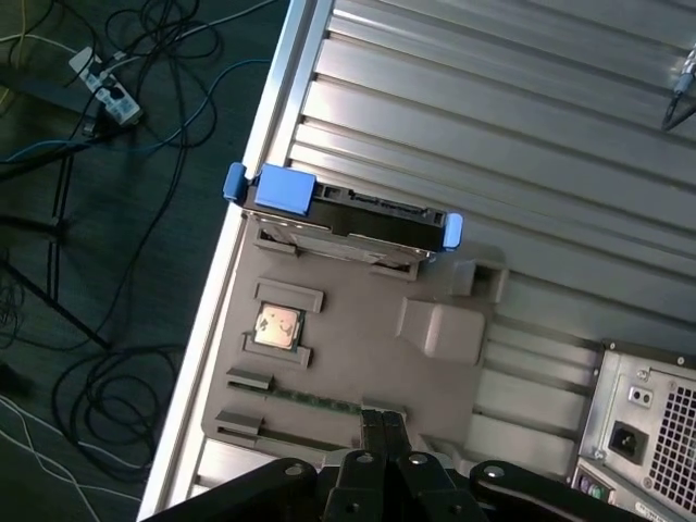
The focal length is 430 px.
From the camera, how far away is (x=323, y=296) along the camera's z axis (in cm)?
35.9

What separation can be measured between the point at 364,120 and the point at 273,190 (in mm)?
197

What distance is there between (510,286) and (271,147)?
0.24 m

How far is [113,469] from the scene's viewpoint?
1.18 m

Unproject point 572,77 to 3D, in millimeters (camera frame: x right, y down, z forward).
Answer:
(202, -171, 384)

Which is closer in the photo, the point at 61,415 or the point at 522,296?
the point at 522,296

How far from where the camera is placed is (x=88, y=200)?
1.19 metres

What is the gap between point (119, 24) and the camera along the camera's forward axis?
121.1cm

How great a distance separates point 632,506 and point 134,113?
4.384 feet

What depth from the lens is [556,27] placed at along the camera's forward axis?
0.39 m

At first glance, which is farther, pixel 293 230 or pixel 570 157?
pixel 570 157

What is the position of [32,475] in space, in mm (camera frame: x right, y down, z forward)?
(-873, 577, 1175)

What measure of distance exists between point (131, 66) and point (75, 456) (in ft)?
3.62

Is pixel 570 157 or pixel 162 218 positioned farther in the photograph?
pixel 162 218

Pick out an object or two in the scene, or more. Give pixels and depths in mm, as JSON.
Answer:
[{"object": "thin memory stick", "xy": [317, 399], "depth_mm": 351}, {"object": "square processor chip", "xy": [277, 324], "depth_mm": 351}, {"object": "disk", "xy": [370, 213], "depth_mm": 215}, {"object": "grey moulded tray", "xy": [359, 352], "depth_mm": 359}, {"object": "computer case", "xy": [647, 430], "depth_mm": 314}, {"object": "ribbed metal table", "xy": [489, 121], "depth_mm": 379}]

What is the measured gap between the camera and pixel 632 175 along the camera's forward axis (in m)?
0.38

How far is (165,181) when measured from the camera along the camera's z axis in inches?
47.39

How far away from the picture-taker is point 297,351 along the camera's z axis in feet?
1.15
